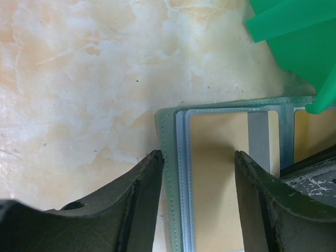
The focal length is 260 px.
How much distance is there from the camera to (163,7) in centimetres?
14.4

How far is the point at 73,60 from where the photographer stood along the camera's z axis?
0.141 meters

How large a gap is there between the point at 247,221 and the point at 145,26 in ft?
0.369

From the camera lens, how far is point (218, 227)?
0.160 meters

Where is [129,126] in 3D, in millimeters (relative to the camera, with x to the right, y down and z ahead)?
(-22, 0, 150)

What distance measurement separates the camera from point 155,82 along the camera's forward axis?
0.149 m

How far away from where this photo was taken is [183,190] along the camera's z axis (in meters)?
0.156

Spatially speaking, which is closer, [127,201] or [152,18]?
[127,201]

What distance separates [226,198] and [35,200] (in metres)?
0.110

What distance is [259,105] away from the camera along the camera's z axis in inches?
6.17

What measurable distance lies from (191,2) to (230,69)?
0.045 metres

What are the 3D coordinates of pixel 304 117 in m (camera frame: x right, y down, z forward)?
(0.090, -0.005, 0.159)

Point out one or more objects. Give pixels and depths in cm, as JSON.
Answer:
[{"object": "table", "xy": [61, 71], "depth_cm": 14.1}]

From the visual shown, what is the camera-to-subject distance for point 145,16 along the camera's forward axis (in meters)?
0.143

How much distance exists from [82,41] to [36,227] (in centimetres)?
11.8

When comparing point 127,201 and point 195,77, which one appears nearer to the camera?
point 127,201

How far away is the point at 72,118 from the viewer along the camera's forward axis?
145 millimetres
